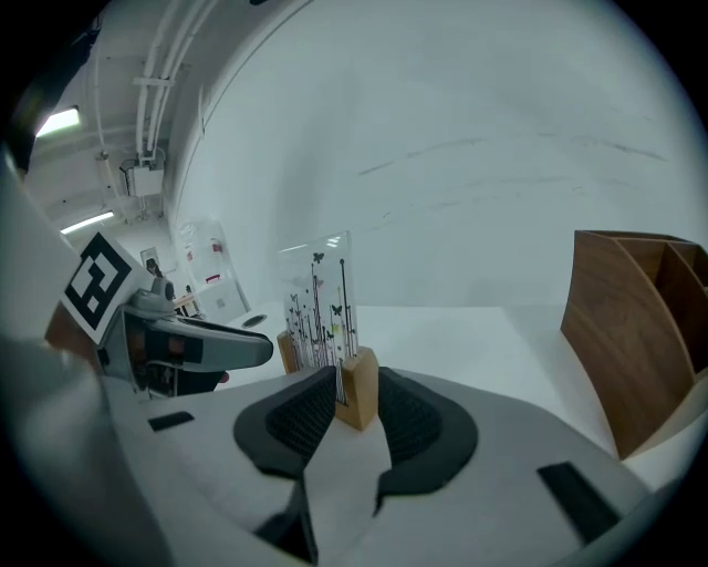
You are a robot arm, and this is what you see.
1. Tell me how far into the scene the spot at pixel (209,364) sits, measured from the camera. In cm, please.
Approximately 9.4 cm.
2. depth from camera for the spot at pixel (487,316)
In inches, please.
Approximately 8.1 in.
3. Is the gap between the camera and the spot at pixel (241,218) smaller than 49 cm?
No.
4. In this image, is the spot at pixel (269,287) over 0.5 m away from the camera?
Yes.
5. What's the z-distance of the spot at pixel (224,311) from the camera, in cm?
Approximately 99.2 cm.
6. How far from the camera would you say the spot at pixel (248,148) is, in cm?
Approximately 60.0 cm.
